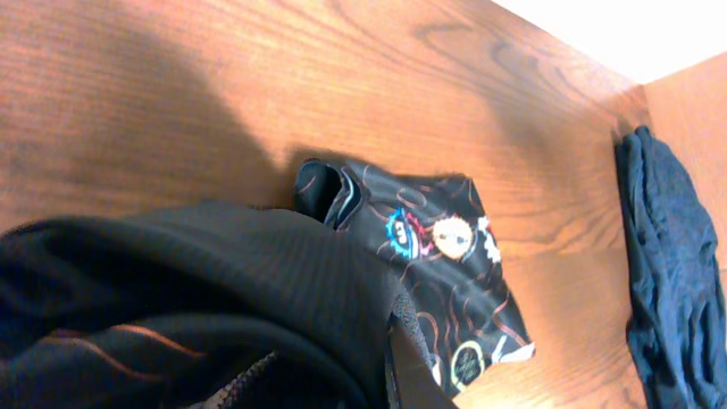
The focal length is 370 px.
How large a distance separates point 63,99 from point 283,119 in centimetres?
13.0

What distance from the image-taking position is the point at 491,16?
0.493 meters

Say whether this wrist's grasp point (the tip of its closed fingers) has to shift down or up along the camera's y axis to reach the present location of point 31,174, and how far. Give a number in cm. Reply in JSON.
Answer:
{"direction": "up", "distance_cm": 4.9}

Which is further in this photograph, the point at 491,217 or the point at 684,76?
the point at 684,76

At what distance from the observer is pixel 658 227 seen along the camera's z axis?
0.580m

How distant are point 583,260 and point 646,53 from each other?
18.54 inches

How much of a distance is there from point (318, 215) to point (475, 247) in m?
0.151

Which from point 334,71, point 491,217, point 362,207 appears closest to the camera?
point 362,207

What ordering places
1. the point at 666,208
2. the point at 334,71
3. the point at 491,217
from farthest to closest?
the point at 666,208 > the point at 491,217 > the point at 334,71

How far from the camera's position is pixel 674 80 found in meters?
0.761

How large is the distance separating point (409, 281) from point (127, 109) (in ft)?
0.726

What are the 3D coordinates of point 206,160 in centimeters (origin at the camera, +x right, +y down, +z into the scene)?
(-10.4, -2.9, 23.8)

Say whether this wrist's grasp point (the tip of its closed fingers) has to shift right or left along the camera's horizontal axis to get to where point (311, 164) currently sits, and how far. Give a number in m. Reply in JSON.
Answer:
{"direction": "left", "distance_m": 0.039}

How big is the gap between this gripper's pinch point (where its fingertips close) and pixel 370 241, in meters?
0.180

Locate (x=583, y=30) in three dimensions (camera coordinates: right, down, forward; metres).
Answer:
(0.352, -0.285, 0.594)

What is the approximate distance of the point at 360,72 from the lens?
333 mm

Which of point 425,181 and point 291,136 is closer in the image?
point 291,136

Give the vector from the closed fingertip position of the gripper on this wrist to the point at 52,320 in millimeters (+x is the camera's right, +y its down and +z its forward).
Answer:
(-120, 11, 46)

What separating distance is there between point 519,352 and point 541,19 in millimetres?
491

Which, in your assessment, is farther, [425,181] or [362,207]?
[425,181]

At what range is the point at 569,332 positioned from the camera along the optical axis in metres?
0.436

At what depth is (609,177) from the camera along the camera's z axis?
59.9 centimetres

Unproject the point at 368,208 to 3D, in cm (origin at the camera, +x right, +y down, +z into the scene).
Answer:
(0.1, 0.2, 28.0)

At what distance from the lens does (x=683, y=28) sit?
2.031 feet

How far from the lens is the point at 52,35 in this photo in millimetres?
204

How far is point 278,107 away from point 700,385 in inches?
26.76

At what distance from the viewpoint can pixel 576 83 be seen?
1.989ft
